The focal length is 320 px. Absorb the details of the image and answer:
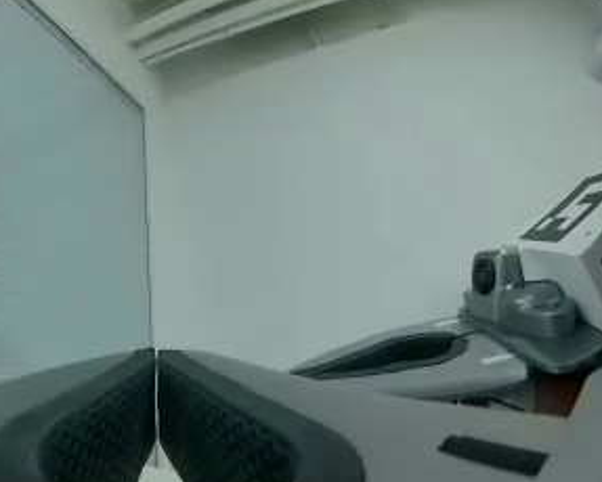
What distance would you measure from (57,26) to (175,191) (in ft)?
3.521

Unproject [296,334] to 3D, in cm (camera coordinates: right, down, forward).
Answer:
(-0.6, 43.9, 155.2)

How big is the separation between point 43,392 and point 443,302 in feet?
5.655

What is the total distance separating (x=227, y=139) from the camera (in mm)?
1762

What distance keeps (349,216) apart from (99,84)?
1.403 m

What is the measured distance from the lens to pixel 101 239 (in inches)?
43.39

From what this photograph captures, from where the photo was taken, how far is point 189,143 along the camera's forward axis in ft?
5.759

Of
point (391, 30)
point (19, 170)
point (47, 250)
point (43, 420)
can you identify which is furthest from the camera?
point (391, 30)

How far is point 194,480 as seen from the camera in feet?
0.286

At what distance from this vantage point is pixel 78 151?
99.5 centimetres

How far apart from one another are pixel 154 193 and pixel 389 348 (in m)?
1.660

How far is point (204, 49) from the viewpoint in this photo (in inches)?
76.10

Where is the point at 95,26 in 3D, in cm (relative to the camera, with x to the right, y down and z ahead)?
(-94.9, -112.6, 115.3)

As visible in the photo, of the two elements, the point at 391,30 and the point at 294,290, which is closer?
the point at 294,290

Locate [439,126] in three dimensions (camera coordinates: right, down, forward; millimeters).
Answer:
(785, -589, 1777)

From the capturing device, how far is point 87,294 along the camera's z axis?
974 mm

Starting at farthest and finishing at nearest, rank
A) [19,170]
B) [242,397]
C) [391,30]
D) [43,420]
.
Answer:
[391,30] > [19,170] > [242,397] > [43,420]

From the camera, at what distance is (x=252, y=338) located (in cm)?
153.6

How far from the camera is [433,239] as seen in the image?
165.4 centimetres

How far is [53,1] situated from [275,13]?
1250mm

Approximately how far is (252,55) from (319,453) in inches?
88.68

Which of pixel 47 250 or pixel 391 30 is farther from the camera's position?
pixel 391 30

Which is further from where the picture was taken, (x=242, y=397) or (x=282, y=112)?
(x=282, y=112)
